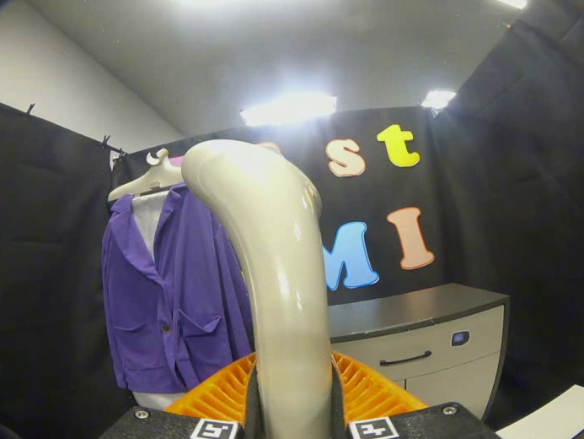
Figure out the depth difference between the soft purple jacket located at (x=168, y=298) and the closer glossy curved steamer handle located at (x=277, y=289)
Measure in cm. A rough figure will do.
Subtracting the depth of the glossy curved steamer handle located at (x=277, y=289) from that of the soft purple jacket located at (x=168, y=298) gives 44 centimetres.
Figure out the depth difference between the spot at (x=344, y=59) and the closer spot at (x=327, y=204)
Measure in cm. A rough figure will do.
Subtracting the depth of the spot at (x=327, y=204) from that of the spot at (x=344, y=59) gives 114 centimetres.
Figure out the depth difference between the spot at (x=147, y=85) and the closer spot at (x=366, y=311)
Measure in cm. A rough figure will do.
Subtracting the depth of the spot at (x=366, y=311) from that of the spot at (x=147, y=85) gives 165 centimetres.
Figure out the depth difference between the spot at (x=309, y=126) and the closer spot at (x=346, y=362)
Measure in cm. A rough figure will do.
Subtracting the depth of the spot at (x=346, y=362) from that of the spot at (x=309, y=126) gives 126 centimetres.
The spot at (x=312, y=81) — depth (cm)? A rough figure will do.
The distance between the lens and the spot at (x=312, y=81) is 271 centimetres.
